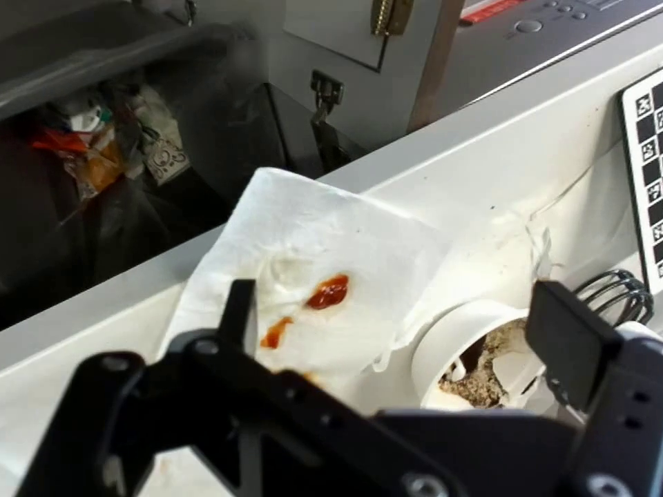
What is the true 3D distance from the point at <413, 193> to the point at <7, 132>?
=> Approximately 0.577m.
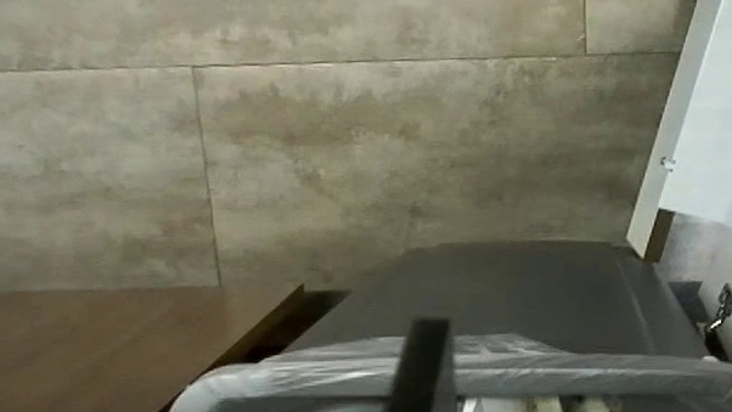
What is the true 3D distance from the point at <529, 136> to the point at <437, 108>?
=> Approximately 0.112m.
